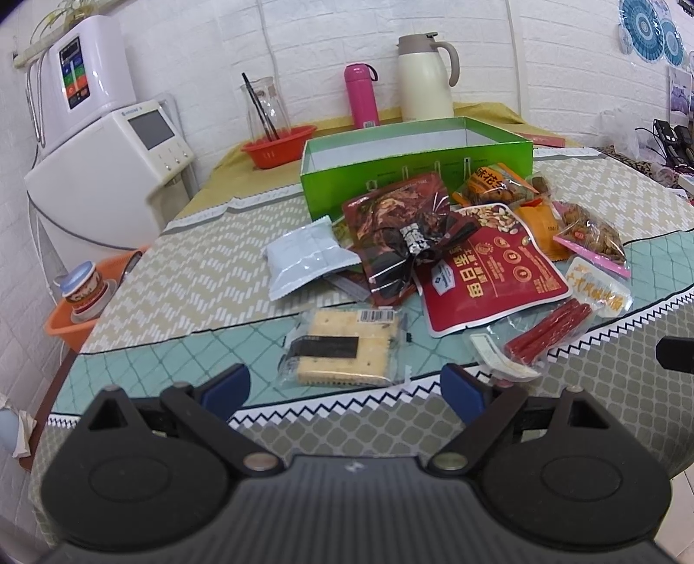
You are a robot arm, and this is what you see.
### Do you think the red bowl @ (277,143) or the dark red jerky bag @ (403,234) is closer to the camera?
The dark red jerky bag.

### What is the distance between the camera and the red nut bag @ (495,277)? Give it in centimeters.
Roughly 21.9 centimeters.

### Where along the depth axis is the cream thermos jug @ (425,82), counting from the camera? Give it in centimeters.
Roughly 62.5 centimeters.

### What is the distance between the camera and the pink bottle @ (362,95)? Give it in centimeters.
Roughly 67.0 centimeters.

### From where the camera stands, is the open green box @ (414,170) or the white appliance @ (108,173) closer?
The open green box.

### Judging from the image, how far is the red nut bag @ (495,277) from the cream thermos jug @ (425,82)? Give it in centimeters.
Roughly 62.0 centimeters.

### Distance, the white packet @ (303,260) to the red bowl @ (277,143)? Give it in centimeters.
Roughly 46.8 centimeters.

